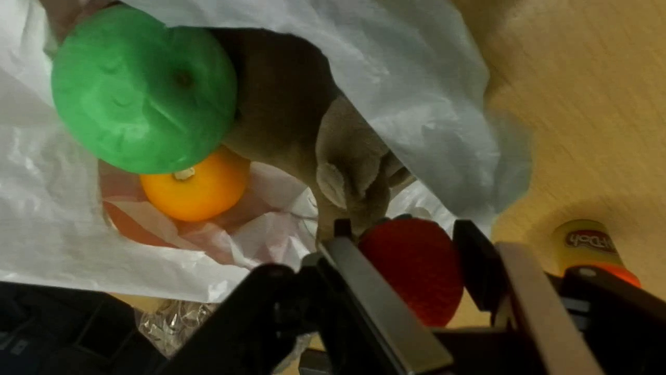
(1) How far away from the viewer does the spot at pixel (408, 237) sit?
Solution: About 14.3 cm
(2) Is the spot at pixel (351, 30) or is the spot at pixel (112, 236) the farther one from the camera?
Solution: The spot at pixel (112, 236)
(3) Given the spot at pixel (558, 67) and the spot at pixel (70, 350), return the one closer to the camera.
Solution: The spot at pixel (558, 67)
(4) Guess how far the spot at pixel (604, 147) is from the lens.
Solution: About 25.1 cm
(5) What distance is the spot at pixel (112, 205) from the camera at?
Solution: About 25.8 cm
